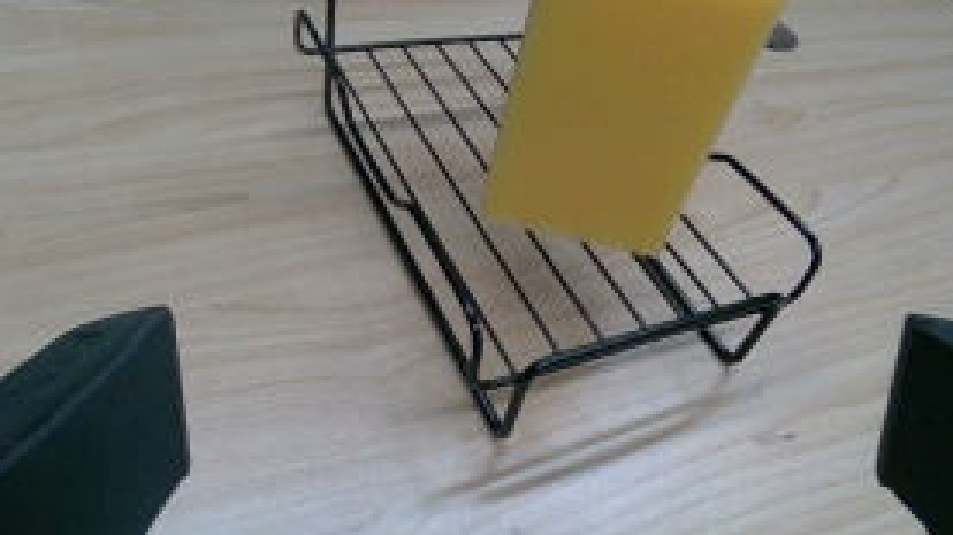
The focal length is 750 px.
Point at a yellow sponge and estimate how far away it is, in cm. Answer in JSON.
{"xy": [633, 63], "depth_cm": 22.7}
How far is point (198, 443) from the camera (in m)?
0.24
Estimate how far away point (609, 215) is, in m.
0.27
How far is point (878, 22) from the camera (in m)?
0.56
